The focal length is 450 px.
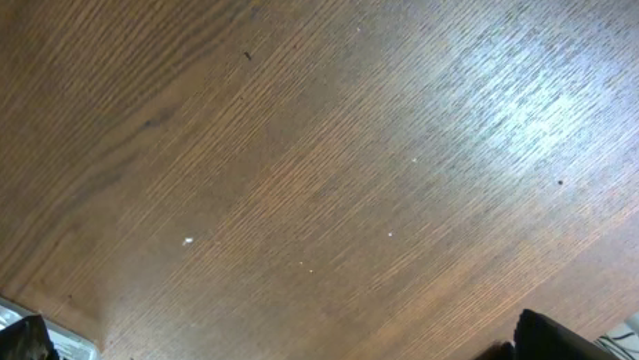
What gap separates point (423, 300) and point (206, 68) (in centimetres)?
22.9

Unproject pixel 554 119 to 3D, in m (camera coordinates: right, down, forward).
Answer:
(0.145, -0.038, 0.297)

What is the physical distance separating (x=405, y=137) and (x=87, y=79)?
187mm

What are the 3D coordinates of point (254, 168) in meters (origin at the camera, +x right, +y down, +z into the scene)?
(-0.040, -0.007, 0.271)

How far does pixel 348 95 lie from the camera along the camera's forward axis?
0.862 ft

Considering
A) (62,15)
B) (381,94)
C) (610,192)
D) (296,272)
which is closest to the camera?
(62,15)

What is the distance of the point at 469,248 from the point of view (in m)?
0.330

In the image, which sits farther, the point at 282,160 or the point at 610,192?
the point at 610,192

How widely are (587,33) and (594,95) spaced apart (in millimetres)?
40

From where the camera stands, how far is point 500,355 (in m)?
0.384

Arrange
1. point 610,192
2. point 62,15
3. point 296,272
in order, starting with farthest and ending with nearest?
point 610,192
point 296,272
point 62,15

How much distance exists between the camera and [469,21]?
0.258 metres

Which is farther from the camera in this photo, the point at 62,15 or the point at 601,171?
the point at 601,171

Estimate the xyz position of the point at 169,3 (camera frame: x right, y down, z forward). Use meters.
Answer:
(-0.077, -0.091, 0.221)

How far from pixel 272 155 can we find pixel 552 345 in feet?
0.661

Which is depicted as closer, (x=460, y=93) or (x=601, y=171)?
(x=460, y=93)

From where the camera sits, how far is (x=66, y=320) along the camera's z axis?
0.292 meters

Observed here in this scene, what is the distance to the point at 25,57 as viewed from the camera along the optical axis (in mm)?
217

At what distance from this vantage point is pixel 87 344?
0.297 meters

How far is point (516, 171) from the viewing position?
12.17 inches

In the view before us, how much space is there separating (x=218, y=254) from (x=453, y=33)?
0.196 meters

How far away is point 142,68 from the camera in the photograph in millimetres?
232

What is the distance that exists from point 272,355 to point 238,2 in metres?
0.254
